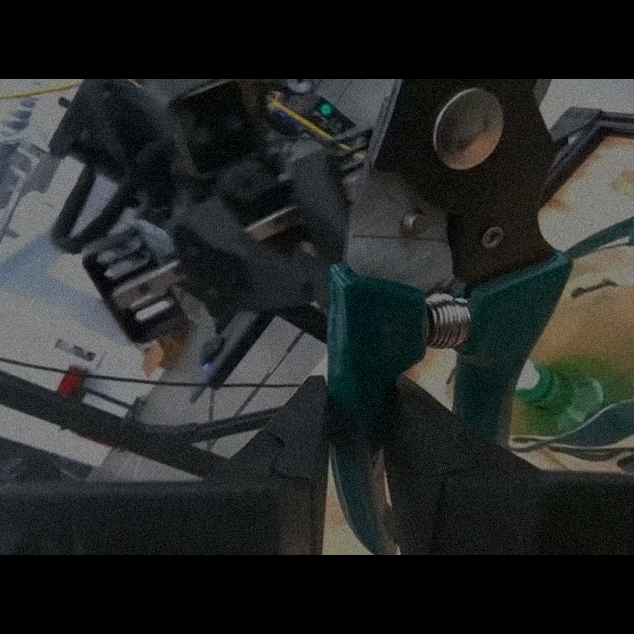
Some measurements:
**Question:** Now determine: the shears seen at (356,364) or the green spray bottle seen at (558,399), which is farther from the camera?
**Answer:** green spray bottle

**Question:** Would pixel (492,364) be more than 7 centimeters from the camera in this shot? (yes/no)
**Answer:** Yes

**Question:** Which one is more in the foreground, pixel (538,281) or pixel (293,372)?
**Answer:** pixel (538,281)

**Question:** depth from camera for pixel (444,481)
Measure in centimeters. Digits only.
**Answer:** 6.3

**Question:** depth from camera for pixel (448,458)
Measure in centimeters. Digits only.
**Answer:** 6.5

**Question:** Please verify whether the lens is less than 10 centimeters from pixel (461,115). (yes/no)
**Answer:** Yes

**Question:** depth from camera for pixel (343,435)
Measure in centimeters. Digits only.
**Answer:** 9.9

